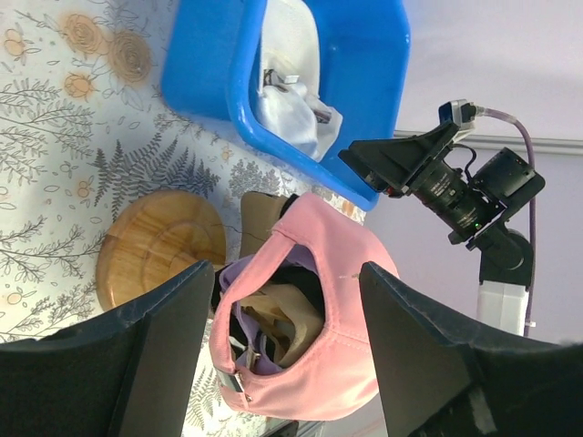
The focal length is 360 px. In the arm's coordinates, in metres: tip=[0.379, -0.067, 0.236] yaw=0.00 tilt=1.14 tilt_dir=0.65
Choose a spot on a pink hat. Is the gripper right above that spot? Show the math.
Pink hat: at (364, 356)
Going straight down, the gripper lands at: (20, 204)
Gap right in the picture: about 0.071 m
Gap up in the picture: about -0.085 m
Picture right, in the arm's axes = (cos(yaw), sin(yaw)) = (cos(0.00), sin(0.00)) = (1.000, 0.000)
Picture up, in the arm's axes = (-sin(yaw), cos(yaw)) = (0.000, 1.000)
Move = gap right * picture right + gap up * picture up = 0.071 * (1.000, 0.000) + (-0.085) * (0.000, 1.000) = (0.071, -0.085) m
Target = tip + move = (0.379, -0.067) + (0.071, -0.085) = (0.450, -0.152) m
Length of the move = sqrt(0.071^2 + (-0.085)^2) = 0.111 m
Lined up (within 0.02 m)? 0.111 >= 0.02, so no
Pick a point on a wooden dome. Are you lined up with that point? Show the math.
Wooden dome: at (159, 247)
Going straight down, the gripper lands at: (20, 204)
Gap right in the picture: about 0.096 m
Gap up in the picture: about -0.059 m
Picture right, in the arm's axes = (cos(yaw), sin(yaw)) = (cos(0.00), sin(0.00)) = (1.000, 0.000)
Picture up, in the arm's axes = (-sin(yaw), cos(yaw)) = (0.000, 1.000)
Move = gap right * picture right + gap up * picture up = 0.096 * (1.000, 0.000) + (-0.059) * (0.000, 1.000) = (0.096, -0.059) m
Target = tip + move = (0.379, -0.067) + (0.096, -0.059) = (0.475, -0.126) m
Length of the move = sqrt(0.096^2 + (-0.059)^2) = 0.113 m
Lined up (within 0.02 m)? 0.113 >= 0.02, so no
